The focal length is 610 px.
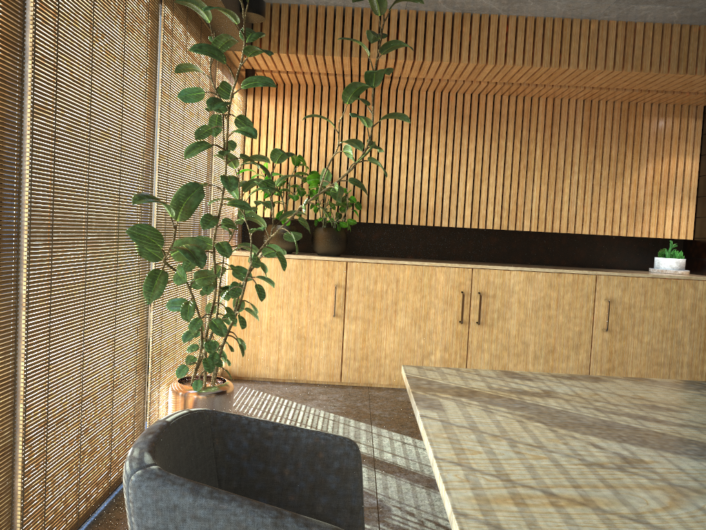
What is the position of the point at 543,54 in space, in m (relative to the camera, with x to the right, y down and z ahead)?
(1.68, -1.85, 5.38)

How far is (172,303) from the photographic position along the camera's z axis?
156 inches

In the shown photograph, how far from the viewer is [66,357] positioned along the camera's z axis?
2.72m

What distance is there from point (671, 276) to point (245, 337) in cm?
423

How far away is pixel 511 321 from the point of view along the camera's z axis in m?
6.03

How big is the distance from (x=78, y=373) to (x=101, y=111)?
125cm

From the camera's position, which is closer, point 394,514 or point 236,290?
point 394,514

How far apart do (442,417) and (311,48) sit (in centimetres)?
420

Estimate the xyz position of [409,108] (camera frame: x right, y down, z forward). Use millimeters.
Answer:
(600, -1675, 6528)

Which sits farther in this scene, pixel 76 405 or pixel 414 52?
pixel 414 52

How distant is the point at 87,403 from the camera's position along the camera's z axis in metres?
2.98

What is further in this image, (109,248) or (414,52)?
(414,52)

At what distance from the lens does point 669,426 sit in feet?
6.74

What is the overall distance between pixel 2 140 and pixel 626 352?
18.7ft

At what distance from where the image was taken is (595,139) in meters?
6.53

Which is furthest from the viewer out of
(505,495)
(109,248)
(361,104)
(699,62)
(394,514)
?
(361,104)

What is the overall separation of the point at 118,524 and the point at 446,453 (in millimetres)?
2144

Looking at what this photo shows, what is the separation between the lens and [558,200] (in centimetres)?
657

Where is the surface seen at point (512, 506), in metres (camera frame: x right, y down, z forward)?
(0.36, 0.54, 1.36)

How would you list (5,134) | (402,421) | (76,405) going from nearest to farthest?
1. (5,134)
2. (76,405)
3. (402,421)

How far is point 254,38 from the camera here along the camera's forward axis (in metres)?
3.41

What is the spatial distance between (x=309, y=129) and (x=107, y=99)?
367 centimetres

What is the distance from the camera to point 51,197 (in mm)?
2507
